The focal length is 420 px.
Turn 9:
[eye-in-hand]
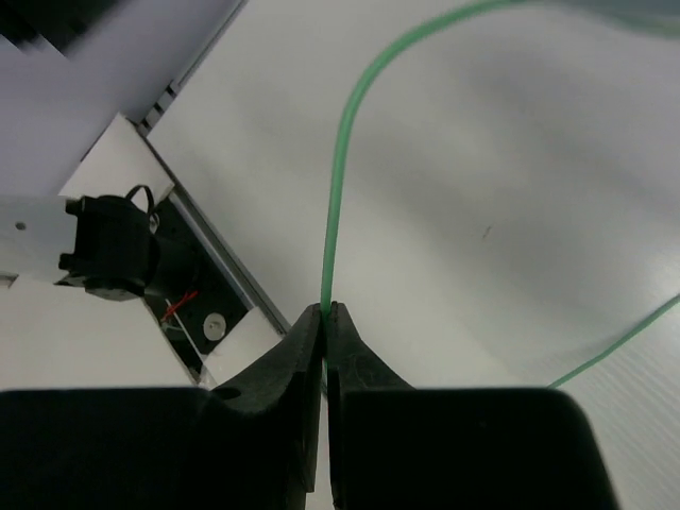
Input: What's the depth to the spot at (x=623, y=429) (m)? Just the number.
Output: 0.275
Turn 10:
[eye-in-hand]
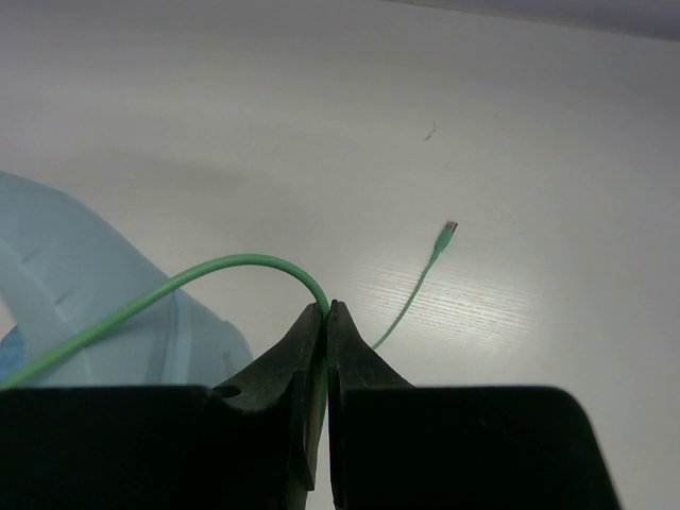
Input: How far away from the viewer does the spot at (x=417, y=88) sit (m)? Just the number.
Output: 0.485
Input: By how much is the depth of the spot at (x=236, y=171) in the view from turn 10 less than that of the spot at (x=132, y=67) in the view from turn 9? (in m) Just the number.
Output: 0.114
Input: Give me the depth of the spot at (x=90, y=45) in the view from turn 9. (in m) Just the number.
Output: 0.525
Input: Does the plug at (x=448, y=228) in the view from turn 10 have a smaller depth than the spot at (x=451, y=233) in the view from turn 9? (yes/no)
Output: no
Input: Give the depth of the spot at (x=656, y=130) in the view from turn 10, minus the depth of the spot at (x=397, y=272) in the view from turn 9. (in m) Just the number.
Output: 0.094
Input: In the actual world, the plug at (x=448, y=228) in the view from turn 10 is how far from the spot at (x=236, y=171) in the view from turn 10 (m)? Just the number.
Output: 0.234
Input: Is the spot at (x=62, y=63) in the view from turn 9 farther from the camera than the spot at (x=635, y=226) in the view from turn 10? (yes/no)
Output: yes
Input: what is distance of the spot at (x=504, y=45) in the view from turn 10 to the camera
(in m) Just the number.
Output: 0.503
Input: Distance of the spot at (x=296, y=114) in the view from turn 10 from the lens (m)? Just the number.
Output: 0.477
